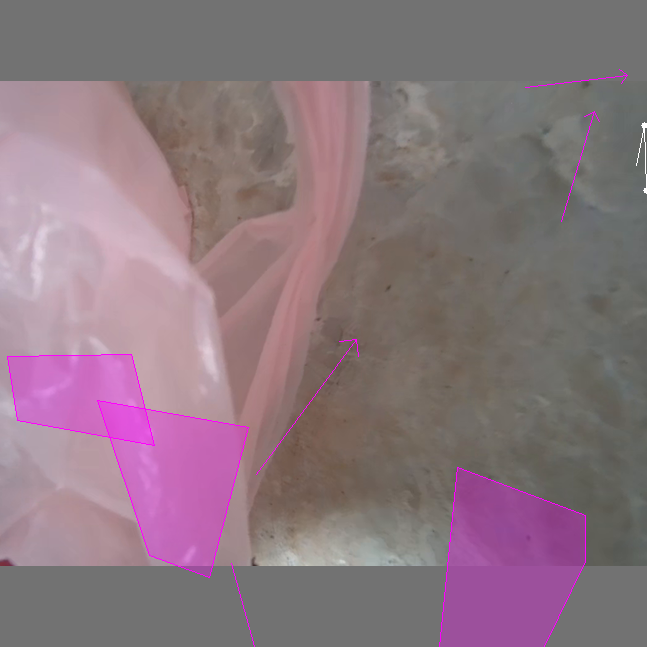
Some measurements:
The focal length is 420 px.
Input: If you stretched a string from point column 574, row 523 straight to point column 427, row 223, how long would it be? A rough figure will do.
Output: 8 centimetres
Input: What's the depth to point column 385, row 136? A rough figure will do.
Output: 13 centimetres
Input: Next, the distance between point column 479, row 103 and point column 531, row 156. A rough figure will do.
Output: 2 centimetres
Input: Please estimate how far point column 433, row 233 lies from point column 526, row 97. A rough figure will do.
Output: 4 centimetres
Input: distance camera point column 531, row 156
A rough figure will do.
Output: 12 centimetres
